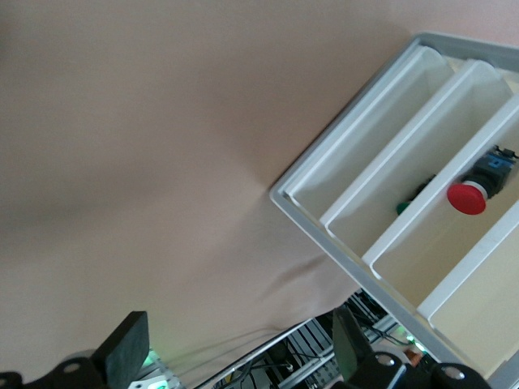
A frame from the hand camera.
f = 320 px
- Fingertips to the red cap seen at (465, 198): how far?
1: 50.7 cm 2: 14.8 cm 3: 27.4 cm
- 3
